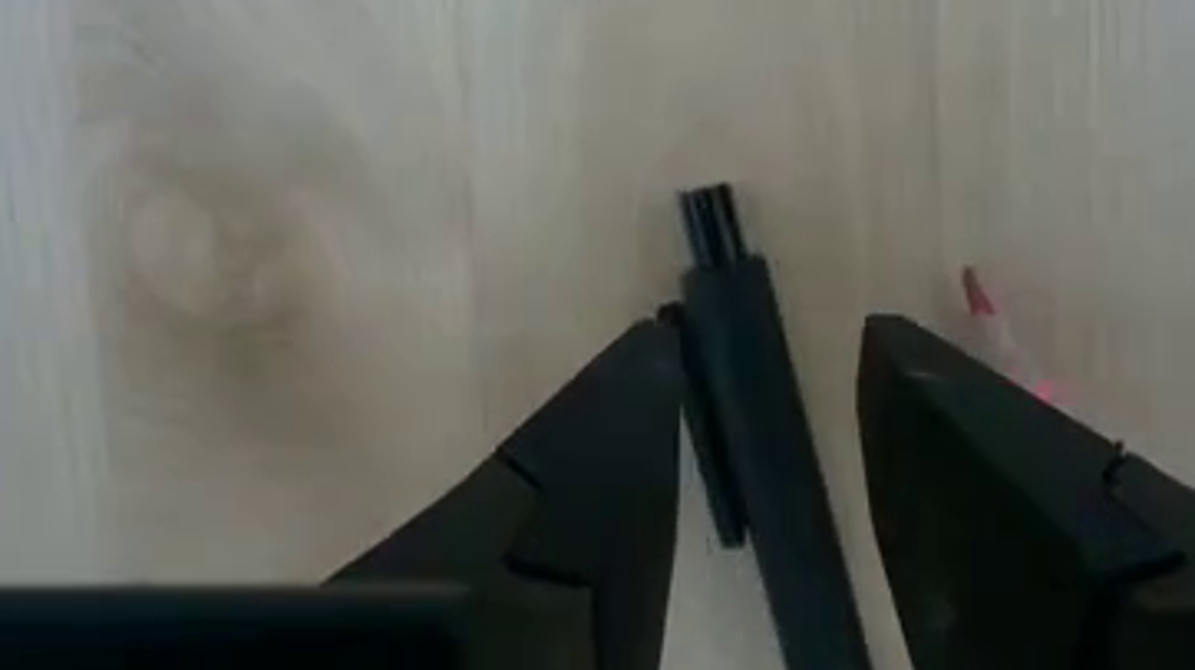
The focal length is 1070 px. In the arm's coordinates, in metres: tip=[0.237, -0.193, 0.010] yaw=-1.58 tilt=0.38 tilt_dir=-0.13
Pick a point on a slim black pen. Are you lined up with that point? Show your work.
Slim black pen: pixel (760, 463)
Where the gripper would land: (744, 361)
Offset right in the picture ~ 0.002 m
Offset up in the picture ~ -0.012 m
Picture right, in the arm's axes = (cos(yaw), sin(yaw)) = (cos(-1.58), sin(-1.58)) = (-0.009, -1.000)
Picture up, in the arm's axes = (-sin(yaw), cos(yaw)) = (1.000, -0.009)
Move = offset right * picture right + offset up * picture up = 0.002 * (-0.009, -1.000) + (-0.012) * (1.000, -0.009) = (-0.012, -0.002) m
Goal = tip + move = (0.237, -0.193) + (-0.012, -0.002) = (0.225, -0.195) m
Length of the move = sqrt((-0.012)**2 + (-0.002)**2) = 0.012 m
Lined up (within 0.02 m)? 0.012 < 0.02, so yes
